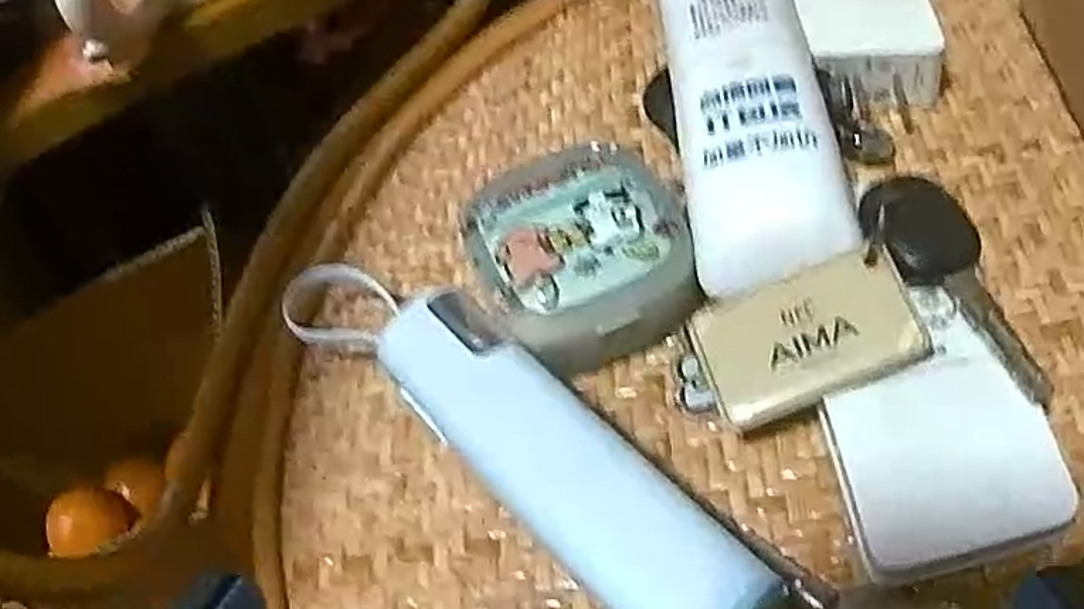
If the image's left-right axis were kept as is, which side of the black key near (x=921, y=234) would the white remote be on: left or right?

Left.

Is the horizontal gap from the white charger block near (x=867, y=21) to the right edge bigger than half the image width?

No.

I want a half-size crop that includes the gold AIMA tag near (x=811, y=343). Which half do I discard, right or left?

Left.

